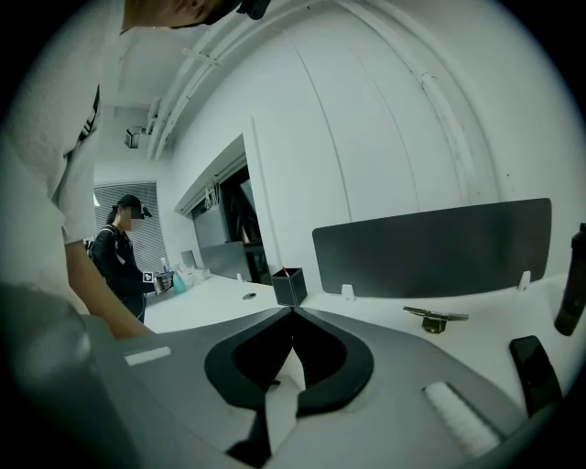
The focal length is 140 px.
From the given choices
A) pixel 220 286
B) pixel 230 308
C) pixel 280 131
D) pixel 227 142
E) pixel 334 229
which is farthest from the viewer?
pixel 227 142

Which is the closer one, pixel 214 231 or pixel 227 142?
pixel 227 142

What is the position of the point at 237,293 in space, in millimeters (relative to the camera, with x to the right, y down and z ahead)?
(-274, 279, 623)

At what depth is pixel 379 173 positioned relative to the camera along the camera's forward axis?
0.494 metres

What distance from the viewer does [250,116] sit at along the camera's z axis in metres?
0.756

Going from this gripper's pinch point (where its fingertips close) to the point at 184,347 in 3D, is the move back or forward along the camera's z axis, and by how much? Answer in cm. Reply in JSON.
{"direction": "back", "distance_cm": 6.4}

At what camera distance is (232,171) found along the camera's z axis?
1194 millimetres

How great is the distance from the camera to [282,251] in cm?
82.8

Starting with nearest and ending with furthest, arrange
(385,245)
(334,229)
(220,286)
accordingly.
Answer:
(385,245)
(334,229)
(220,286)

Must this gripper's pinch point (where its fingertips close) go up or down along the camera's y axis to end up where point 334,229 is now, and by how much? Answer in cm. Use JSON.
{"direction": "up", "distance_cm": 7.4}

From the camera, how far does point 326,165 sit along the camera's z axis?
60.1 centimetres

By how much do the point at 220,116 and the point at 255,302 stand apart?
149.7cm

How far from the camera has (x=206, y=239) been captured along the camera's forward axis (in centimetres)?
187.9

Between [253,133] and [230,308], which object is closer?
[230,308]

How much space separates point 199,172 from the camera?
1.201 meters

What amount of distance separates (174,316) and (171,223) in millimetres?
2163

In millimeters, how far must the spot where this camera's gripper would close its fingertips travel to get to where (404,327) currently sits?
330

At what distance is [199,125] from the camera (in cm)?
114.3

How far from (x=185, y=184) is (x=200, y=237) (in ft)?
3.011

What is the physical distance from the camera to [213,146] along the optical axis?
100.9 cm

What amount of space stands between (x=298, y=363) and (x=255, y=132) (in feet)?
3.672

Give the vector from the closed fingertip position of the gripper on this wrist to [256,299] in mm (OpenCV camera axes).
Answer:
(-146, 211, 430)

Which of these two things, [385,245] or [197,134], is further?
[197,134]

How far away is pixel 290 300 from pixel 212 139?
1446 mm

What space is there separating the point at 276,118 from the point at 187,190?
56.93 inches

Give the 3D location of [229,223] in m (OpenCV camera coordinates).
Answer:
(-0.700, -0.147, 1.422)

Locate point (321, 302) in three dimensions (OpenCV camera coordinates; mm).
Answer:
(95, 222, 434)
